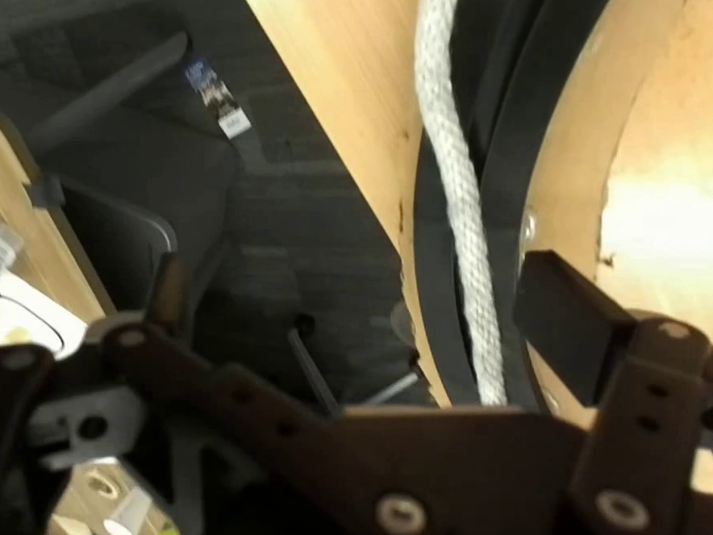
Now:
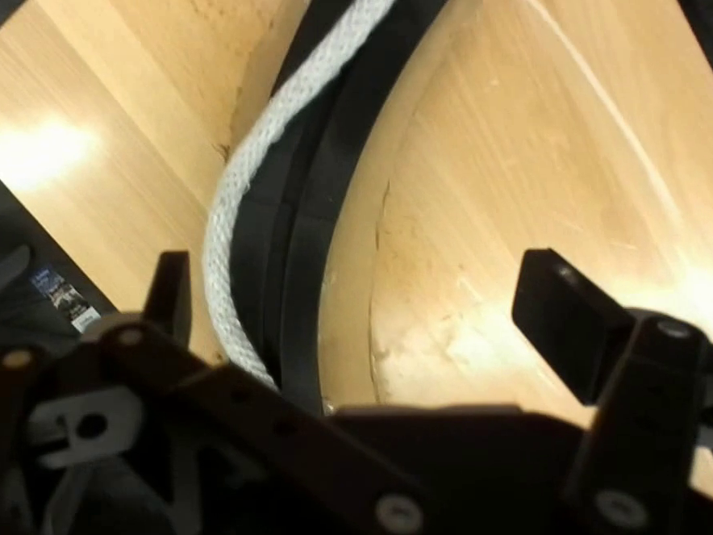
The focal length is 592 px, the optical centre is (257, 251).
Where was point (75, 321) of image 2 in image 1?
[222, 122]
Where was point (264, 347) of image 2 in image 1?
[471, 126]
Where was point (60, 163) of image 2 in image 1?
out of view
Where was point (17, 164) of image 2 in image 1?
out of view
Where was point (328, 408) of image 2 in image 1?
[529, 224]
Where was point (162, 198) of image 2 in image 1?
out of view
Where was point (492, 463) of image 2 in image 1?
on the gripper
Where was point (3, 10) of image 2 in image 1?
out of view
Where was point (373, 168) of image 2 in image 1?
out of view
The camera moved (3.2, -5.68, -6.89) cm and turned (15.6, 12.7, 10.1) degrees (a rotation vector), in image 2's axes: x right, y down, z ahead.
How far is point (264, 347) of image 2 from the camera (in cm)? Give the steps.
Same point in image 1: (471, 126)
Lens distortion: small
Corrected for the turn = (471, 126) rotated by (-15.6, -12.7, -10.1) degrees = (319, 269)
Disparity in y = 269 - 347 = -78 px
Pixels from centre = 269 - 251 = 18 px
Depth = (focal length × move down - pixels from centre × move ahead) / disparity = (592 × (-5.68) - 18 × (-6.89)) / (-78) = (-3362.56 - (-124.02)) / (-78) = -3238.54 / (-78) = 41.5 cm
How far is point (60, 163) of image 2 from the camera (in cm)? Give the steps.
Same point in image 1: out of view, so can't triangulate
Estimated depth ≈ 47.8 cm
